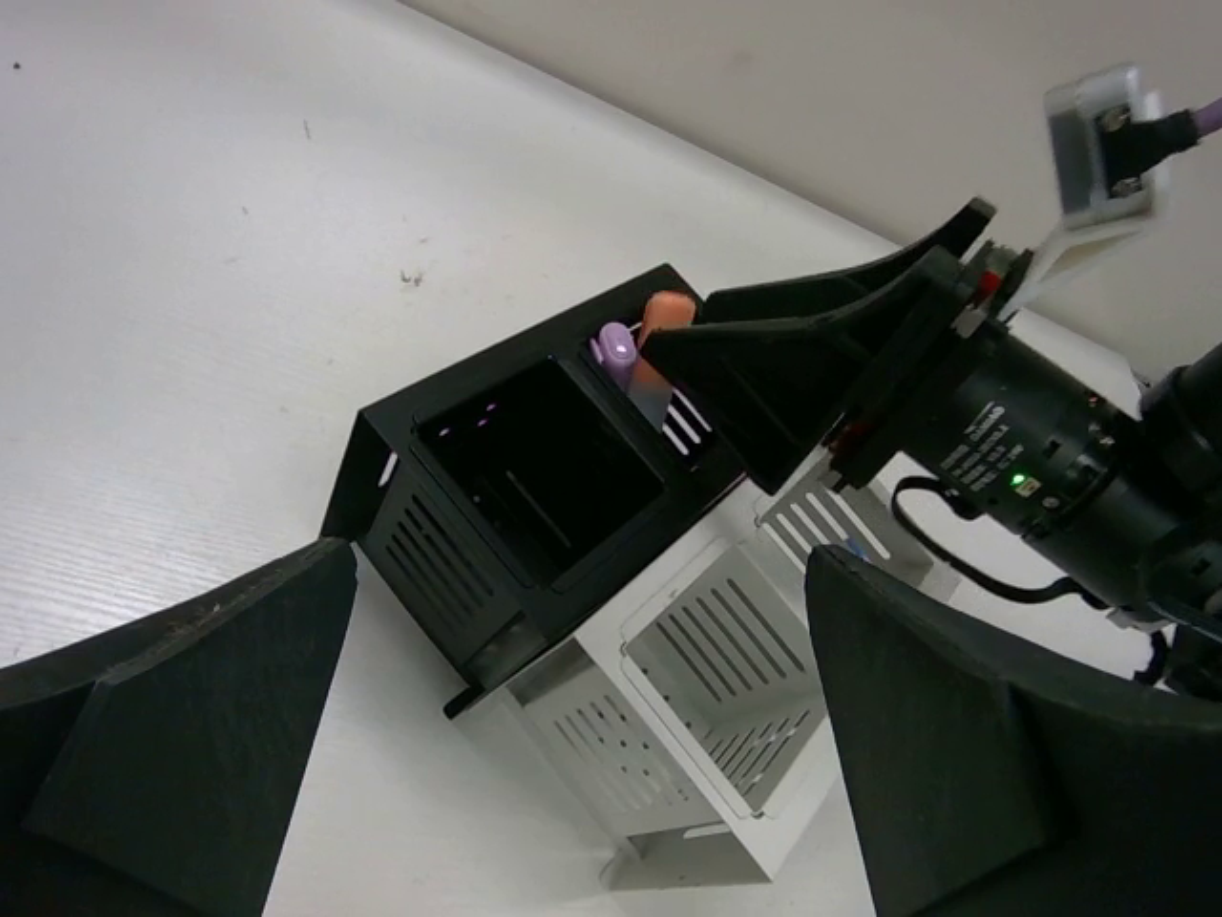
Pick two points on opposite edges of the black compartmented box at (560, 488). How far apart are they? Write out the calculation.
Actual size: about 10.6 cm
Edge pixels: (469, 357), (626, 583)
Apparent size = sqrt((626 - 469)^2 + (583 - 357)^2) = 275 px
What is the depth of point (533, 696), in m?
0.33
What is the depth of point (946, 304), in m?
0.21
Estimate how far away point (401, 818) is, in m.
0.32
